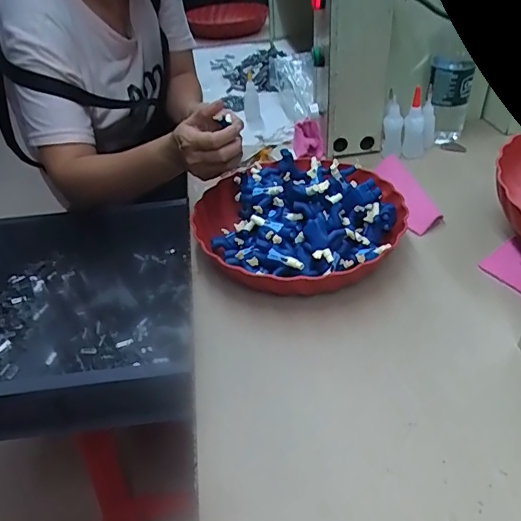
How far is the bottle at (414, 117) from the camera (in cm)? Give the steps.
Edge pixels: (416, 86), (415, 158)
Physical size: about 11.0 cm
Size in the image = sqrt((416 - 415)^2 + (158 - 86)^2) = 72 px
Focal length: about 470 px
Depth = focal length * physical size / size in the image = 470 * 11.0 / 72 = 71.8 cm
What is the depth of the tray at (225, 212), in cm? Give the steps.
Edge pixels: (192, 236), (407, 223)
Physical size: about 25.8 cm
Size in the image = sqrt((407 - 192)^2 + (236 - 223)^2) = 215 px
Depth = focal length * physical size / size in the image = 470 * 25.8 / 215 = 56.4 cm
